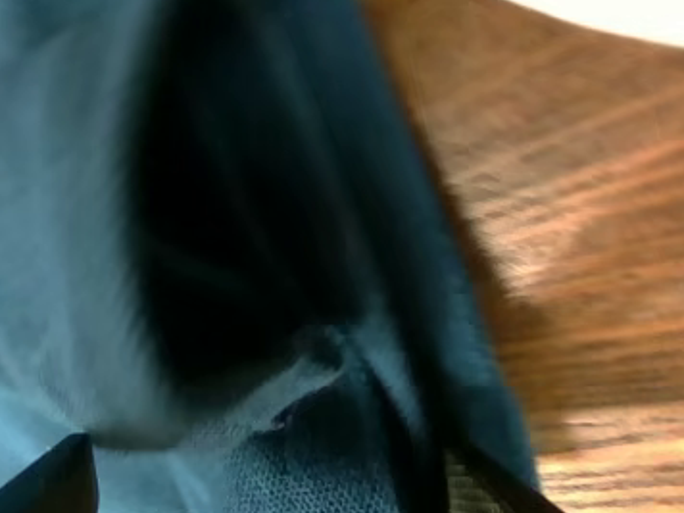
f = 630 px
Question: Find the depth of point (x=143, y=196). Tell me briefly.
Answer: Measured from the camera, point (x=143, y=196) is 91 mm away.

Question: Determine the distance from point (x=143, y=196) to point (x=110, y=160). Use a full sentence.
Answer: Measured point to point, point (x=143, y=196) and point (x=110, y=160) are 7 mm apart.

Question: What is the distance between the camera and point (x=4, y=146)? Tell me briefly.
Answer: The image puts point (x=4, y=146) at a depth of 111 mm.

Question: Give me the range from the camera to point (x=442, y=248). Tell me briefly.
Answer: Along the camera's viewing axis, point (x=442, y=248) is 87 mm out.

Question: Depth order question: does point (x=577, y=498) come after point (x=542, y=166) going away from the camera?
Answer: Yes

